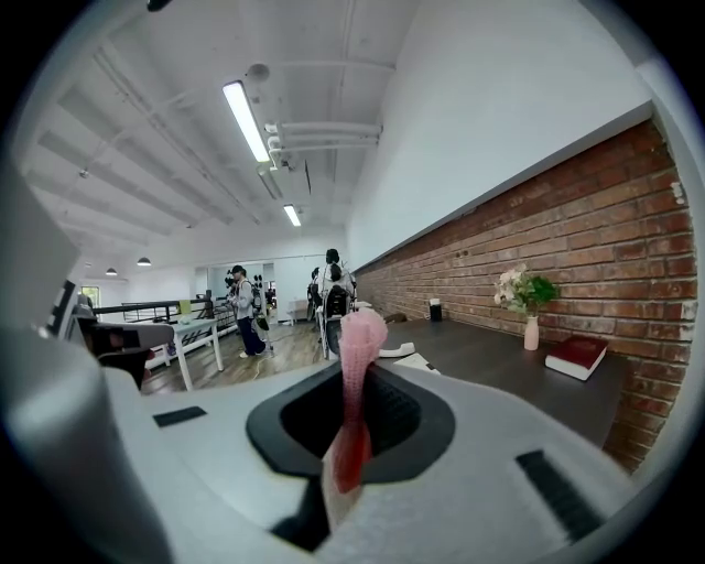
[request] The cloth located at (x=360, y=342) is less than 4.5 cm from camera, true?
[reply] No
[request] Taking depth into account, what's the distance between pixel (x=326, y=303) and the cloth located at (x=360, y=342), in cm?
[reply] 189.1 cm
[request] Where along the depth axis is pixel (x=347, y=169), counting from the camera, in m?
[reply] 2.679 m
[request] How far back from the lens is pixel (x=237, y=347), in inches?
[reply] 111.2 in
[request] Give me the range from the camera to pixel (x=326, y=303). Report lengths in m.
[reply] 1.931 m
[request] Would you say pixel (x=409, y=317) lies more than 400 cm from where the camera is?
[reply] No
